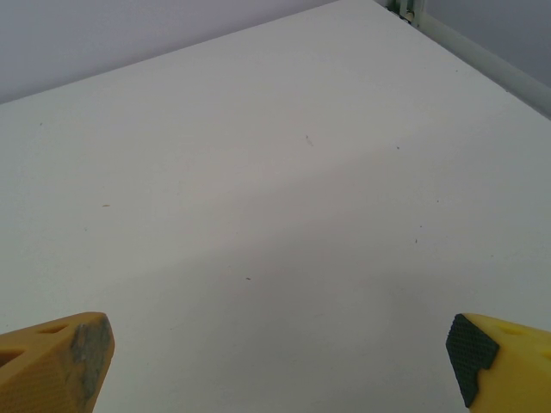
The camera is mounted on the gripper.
Of pixel (x=396, y=236) and pixel (x=300, y=108), the one nearer the lens is pixel (x=396, y=236).
In the comparison between pixel (x=368, y=381) and pixel (x=483, y=41), the closer to the camera is pixel (x=368, y=381).
Along the camera's viewing axis, pixel (x=282, y=118) is 278 millimeters out.
The real-world distance between pixel (x=154, y=255) and pixel (x=368, y=381) is approximately 140 millimeters.
In the depth comparison of pixel (x=287, y=311) and pixel (x=154, y=255), the closer one is pixel (x=287, y=311).
